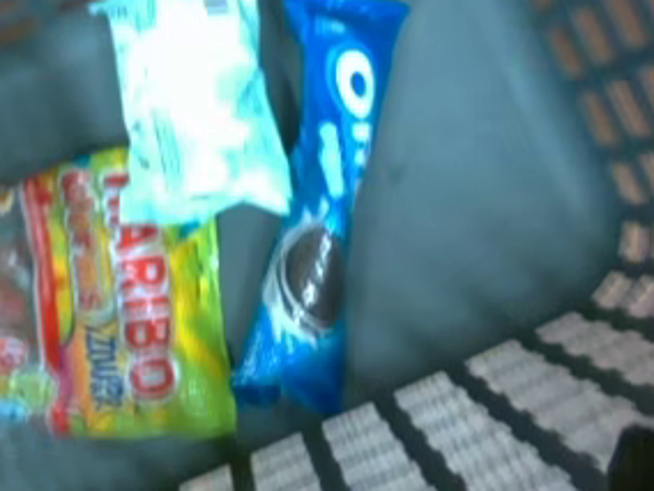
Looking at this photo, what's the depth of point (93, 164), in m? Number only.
0.336
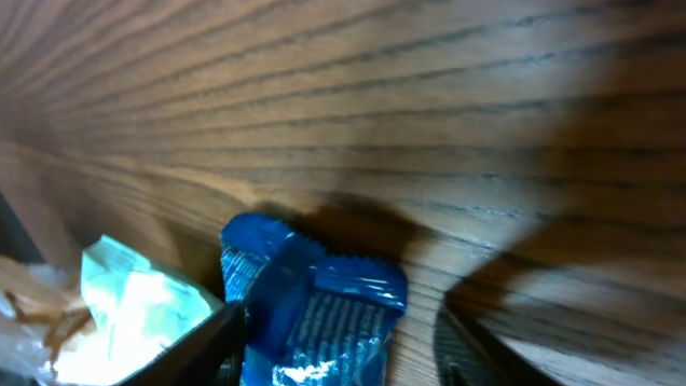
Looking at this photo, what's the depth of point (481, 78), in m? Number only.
0.066
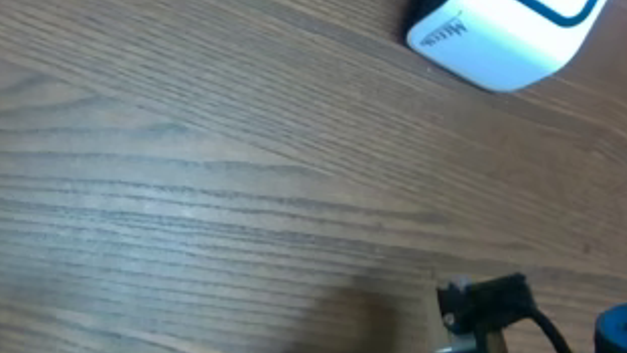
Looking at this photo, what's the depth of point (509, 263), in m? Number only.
0.477
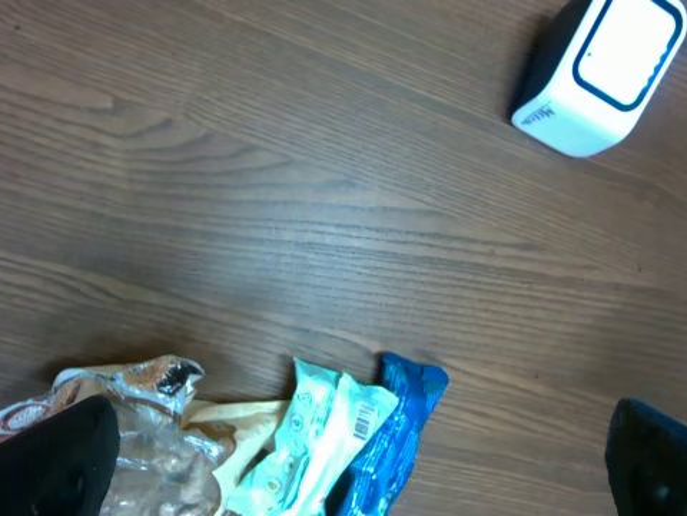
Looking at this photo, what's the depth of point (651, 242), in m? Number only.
0.463
